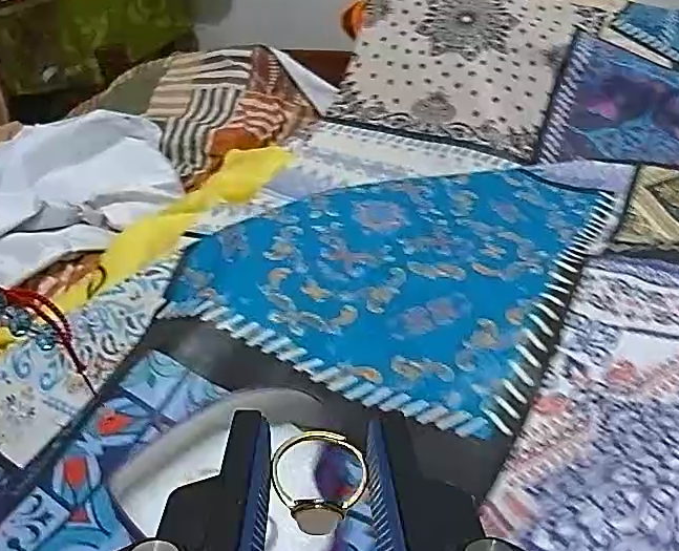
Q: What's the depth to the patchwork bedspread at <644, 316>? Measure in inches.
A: Approx. 12.6 in.
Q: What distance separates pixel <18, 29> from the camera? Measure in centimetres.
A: Approx. 147.8 cm.
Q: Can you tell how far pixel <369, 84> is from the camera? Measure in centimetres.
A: Approx. 66.1 cm.
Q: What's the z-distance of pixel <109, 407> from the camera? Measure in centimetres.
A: Approx. 32.2 cm.
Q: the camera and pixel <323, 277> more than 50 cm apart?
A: No.
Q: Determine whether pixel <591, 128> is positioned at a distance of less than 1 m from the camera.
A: Yes.
